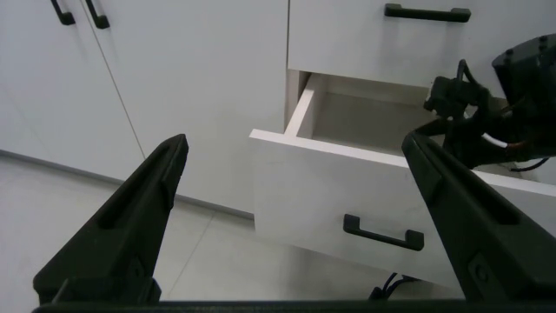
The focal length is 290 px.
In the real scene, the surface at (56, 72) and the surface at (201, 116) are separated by 0.35 meters, point to point.
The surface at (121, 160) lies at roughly 0.77 meters from the camera.
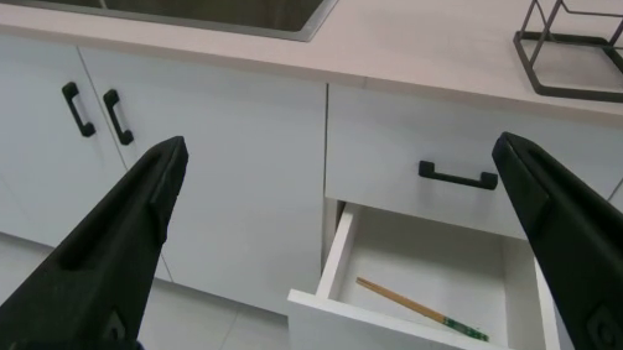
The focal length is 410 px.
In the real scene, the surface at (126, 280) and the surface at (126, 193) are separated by 0.02 meters, point to point.
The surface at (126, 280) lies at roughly 0.09 meters from the camera.
